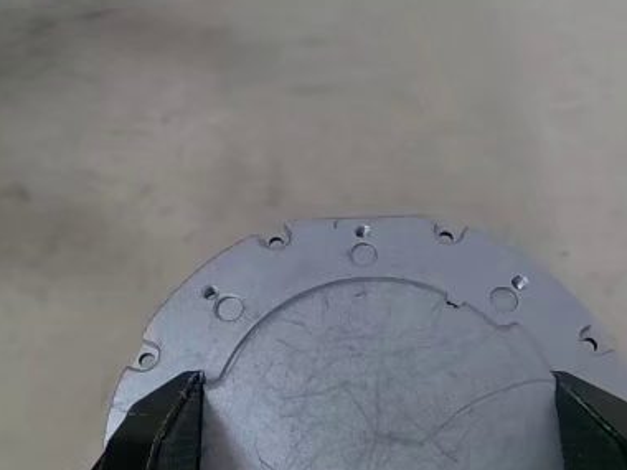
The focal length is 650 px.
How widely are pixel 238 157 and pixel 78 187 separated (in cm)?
4.5

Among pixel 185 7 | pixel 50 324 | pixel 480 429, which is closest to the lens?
pixel 480 429

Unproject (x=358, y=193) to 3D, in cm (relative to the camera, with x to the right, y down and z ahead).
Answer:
(1.2, -1.1, 17.6)

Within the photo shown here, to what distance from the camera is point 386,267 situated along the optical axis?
0.112 meters

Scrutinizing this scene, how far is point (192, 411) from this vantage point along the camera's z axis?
95 millimetres

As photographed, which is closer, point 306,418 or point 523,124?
point 306,418

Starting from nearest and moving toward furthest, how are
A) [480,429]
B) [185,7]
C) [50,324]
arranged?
[480,429] < [50,324] < [185,7]

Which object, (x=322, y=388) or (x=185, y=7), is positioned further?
(x=185, y=7)

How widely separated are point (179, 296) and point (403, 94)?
0.108 metres

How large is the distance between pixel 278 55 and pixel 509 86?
0.230 ft

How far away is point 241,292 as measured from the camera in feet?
0.366

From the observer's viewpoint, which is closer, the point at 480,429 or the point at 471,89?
the point at 480,429

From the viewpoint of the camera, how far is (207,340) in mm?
107

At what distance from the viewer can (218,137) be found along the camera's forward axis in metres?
0.191

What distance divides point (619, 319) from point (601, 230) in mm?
25

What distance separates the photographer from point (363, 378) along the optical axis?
3.98 inches

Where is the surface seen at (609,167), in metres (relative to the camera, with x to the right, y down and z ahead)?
(0.077, -0.018, 0.174)

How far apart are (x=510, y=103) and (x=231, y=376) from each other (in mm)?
125

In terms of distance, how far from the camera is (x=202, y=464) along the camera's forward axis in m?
0.097

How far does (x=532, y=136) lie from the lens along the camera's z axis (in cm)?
18.2

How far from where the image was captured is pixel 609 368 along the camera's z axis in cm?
10.5

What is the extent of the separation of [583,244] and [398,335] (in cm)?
7.7

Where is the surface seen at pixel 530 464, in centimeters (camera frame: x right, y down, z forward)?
(3.2, 3.4, 9.5)
